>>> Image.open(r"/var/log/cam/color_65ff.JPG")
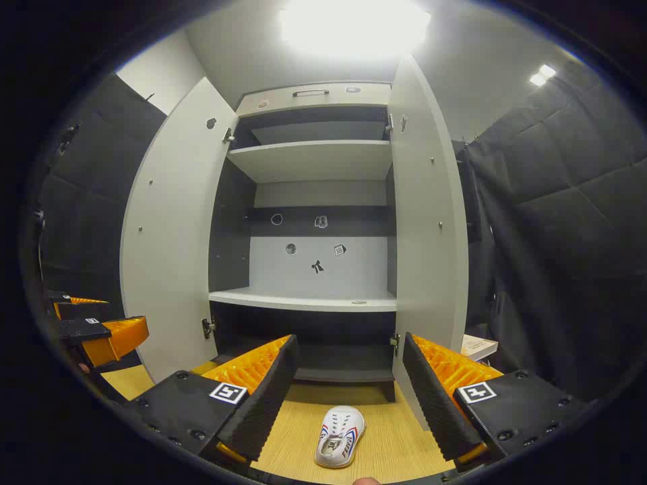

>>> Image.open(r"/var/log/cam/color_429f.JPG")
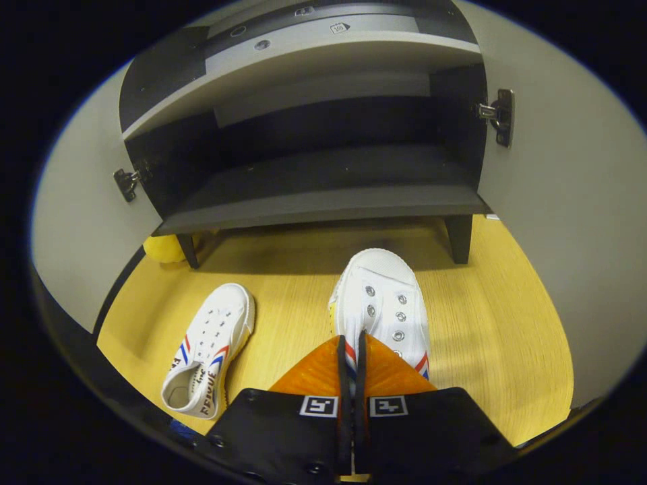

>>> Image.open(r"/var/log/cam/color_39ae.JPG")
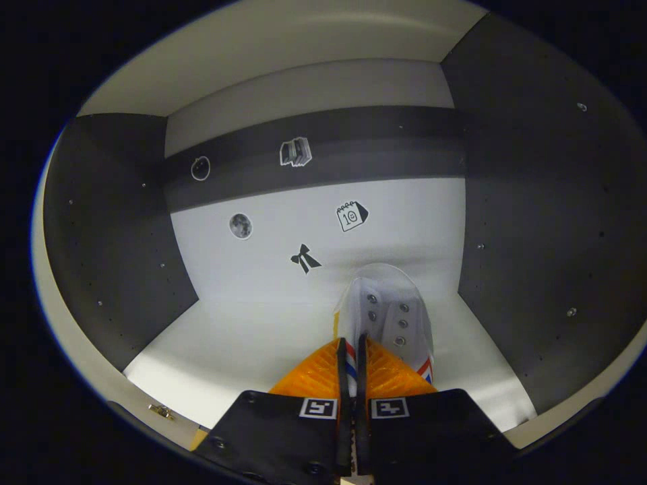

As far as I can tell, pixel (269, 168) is 26 cm from the camera.
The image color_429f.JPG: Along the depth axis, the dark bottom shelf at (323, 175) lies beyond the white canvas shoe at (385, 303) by 12 cm.
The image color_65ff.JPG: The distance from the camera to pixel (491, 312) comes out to 81 cm.
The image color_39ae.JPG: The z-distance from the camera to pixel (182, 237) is 32 cm.
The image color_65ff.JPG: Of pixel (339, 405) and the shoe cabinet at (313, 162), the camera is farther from the shoe cabinet at (313, 162).
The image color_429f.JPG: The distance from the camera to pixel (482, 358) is 15 cm.
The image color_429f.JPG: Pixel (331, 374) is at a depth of 9 cm.
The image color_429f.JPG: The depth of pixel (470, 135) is 17 cm.
